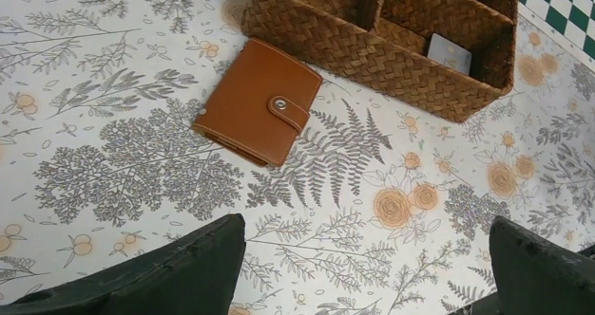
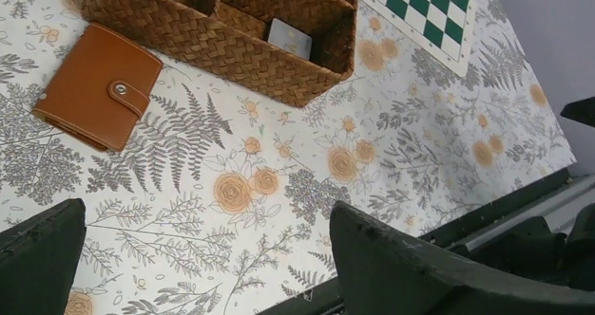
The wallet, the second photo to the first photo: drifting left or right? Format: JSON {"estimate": "right"}
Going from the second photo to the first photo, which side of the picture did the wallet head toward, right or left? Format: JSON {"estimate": "right"}
